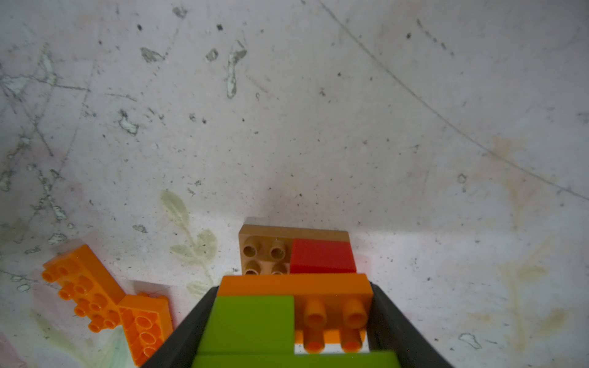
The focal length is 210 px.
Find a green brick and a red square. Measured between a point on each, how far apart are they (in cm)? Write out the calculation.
Green brick: at (251, 321), depth ≈ 7.4 cm
Red square: at (321, 256), depth ≈ 10.5 cm
Gap across the image ≈ 3.2 cm
Depth gap = 10.5 - 7.4 = 3.1 cm
Distance = √(gap across the image² + depth gap²) = √(3.2² + 3.1²) = 4.5 cm
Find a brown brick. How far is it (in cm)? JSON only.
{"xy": [262, 251], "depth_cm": 12.0}
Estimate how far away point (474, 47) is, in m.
0.086
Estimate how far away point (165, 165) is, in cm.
11.9
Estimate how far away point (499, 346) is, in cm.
14.0
